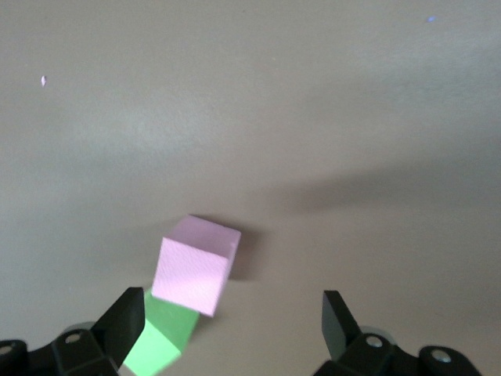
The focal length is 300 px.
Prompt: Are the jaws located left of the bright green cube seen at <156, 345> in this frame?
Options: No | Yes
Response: No

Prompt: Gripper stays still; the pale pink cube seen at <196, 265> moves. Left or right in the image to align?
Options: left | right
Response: right

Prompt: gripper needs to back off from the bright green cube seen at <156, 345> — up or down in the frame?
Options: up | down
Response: up

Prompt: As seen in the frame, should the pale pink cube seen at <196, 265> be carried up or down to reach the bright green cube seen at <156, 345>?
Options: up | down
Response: down

